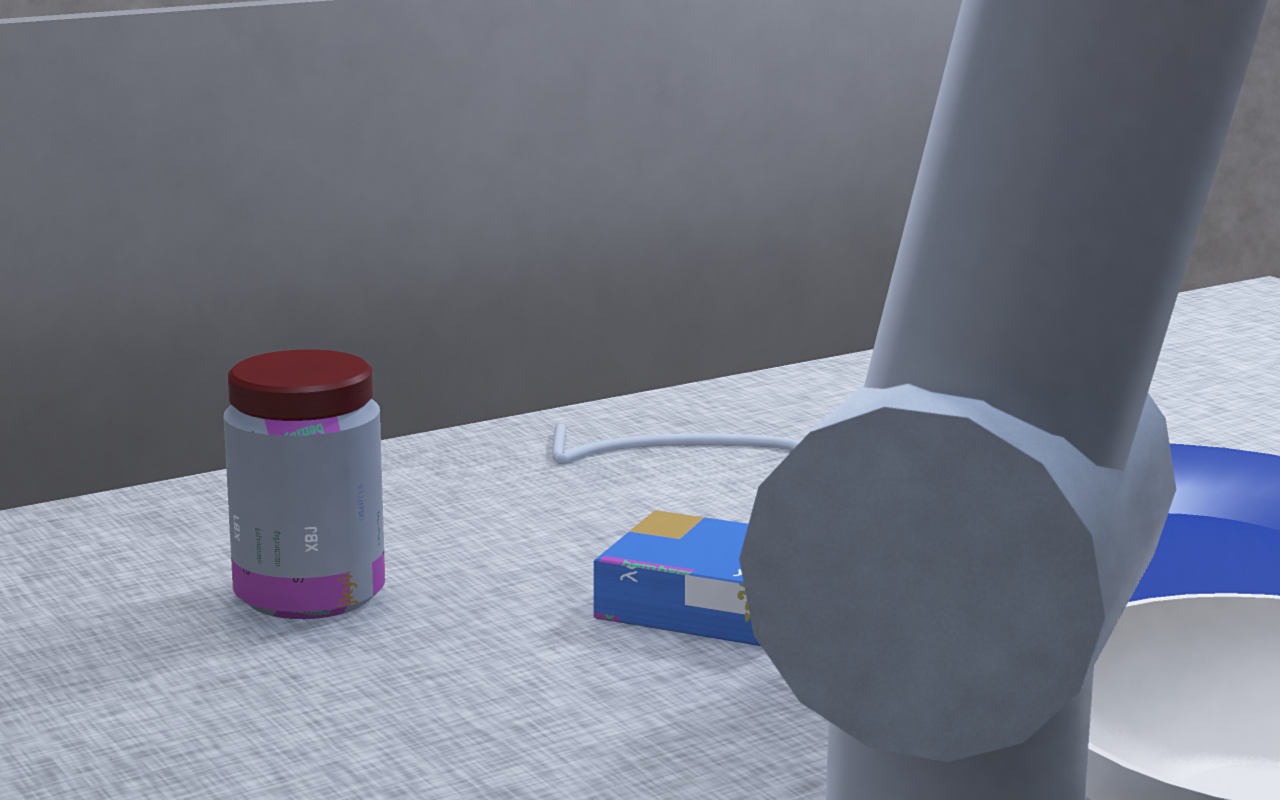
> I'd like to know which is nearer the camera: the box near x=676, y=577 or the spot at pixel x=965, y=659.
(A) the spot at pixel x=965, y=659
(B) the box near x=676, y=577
A
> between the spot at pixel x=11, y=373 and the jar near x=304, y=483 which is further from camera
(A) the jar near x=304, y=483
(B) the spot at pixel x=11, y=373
B
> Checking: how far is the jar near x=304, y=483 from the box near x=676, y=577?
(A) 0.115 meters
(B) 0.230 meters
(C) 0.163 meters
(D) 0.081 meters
C
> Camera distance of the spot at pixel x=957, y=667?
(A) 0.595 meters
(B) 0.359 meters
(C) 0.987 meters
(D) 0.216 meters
A
